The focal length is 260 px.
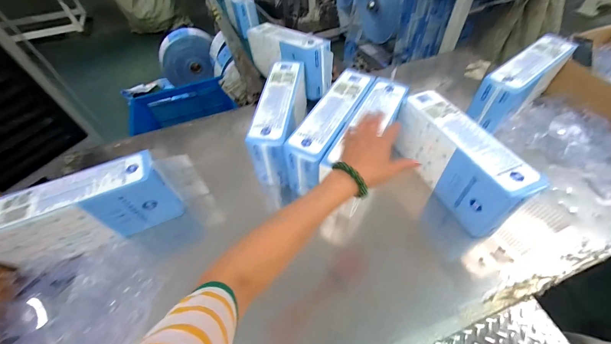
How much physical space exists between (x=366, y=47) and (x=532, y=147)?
5.182ft

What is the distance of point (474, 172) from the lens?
506mm

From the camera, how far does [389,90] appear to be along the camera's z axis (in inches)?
25.44

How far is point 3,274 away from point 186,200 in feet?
1.127

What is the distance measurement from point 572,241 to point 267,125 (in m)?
0.692

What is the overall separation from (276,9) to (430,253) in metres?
2.653

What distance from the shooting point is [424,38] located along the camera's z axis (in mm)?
1476

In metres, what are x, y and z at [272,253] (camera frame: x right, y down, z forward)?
(-0.041, 0.102, 0.328)

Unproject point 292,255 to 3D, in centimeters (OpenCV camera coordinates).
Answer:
(-1.8, 11.2, 35.1)

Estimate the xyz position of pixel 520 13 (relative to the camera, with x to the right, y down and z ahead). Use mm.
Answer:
(951, -704, 1162)

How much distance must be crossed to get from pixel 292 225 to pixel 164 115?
1419 mm

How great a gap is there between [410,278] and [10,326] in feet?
2.700

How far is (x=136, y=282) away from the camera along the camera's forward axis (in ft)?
1.758

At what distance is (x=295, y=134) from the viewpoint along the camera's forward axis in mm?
570

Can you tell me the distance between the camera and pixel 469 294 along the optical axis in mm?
577

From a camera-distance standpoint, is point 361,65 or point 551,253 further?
point 361,65

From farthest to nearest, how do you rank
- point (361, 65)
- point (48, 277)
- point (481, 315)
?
point (361, 65), point (48, 277), point (481, 315)

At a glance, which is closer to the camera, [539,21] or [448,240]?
[448,240]

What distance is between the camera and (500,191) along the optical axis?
18.18 inches

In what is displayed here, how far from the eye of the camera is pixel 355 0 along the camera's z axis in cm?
186.0

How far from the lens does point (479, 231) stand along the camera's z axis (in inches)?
21.73

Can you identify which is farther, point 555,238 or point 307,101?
point 307,101

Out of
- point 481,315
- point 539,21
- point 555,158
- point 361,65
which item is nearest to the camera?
point 481,315
